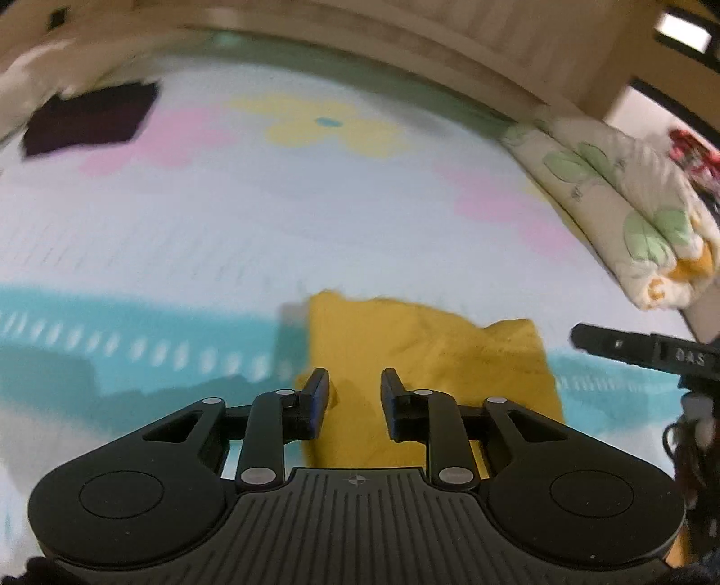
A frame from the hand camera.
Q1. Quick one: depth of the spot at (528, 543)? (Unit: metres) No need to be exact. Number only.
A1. 0.04

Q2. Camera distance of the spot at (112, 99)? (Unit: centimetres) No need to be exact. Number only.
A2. 35

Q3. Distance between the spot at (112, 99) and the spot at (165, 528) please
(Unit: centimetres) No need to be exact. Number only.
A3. 59

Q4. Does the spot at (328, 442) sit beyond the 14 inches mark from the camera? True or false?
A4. false

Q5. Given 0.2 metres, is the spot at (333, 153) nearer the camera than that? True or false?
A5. false

